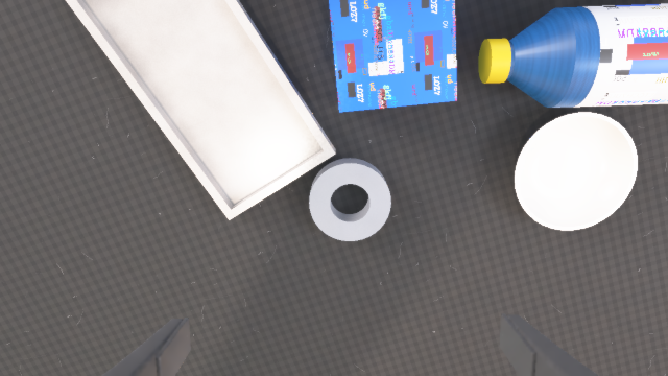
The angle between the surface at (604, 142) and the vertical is 49 deg.
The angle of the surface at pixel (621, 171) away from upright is 35 deg.
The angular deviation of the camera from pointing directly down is 16 deg.
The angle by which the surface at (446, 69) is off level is 0 deg.
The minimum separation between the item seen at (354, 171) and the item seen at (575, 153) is 3.8 inches.
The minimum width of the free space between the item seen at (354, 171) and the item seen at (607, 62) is 4.0 inches.
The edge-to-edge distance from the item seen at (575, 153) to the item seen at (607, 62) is 0.3 inches.
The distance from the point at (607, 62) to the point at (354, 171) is 7.3 inches.
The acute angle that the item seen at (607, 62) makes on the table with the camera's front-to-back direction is 88 deg.
